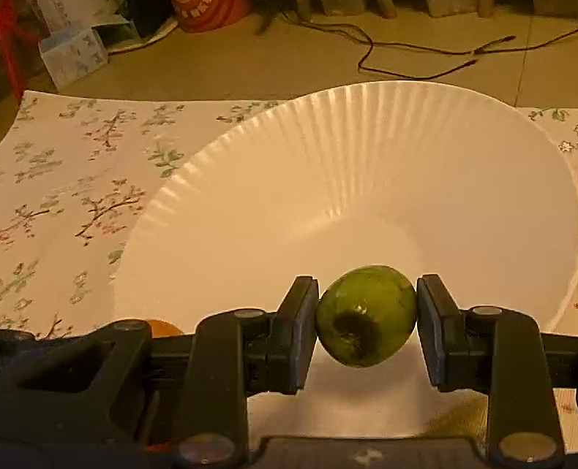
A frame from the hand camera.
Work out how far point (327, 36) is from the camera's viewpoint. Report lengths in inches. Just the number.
46.6
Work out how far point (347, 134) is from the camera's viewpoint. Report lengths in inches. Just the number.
11.6
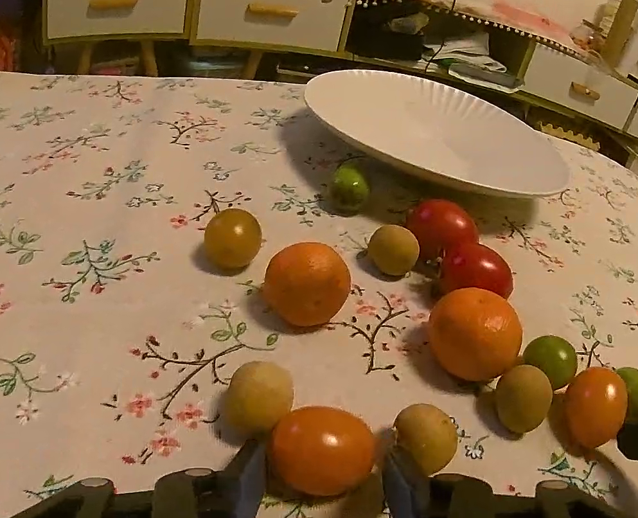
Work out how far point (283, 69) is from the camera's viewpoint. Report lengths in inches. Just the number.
47.4
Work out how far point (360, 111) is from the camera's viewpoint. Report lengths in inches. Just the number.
15.0
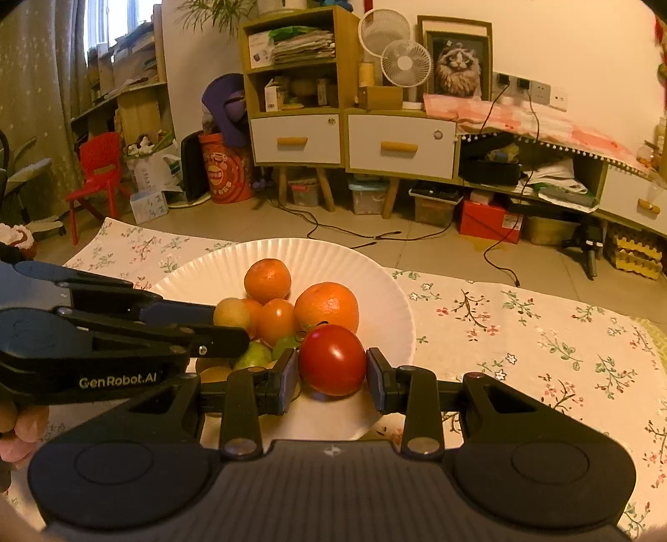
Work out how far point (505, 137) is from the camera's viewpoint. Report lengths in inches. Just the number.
30.2
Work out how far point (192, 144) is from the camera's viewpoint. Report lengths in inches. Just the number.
47.9
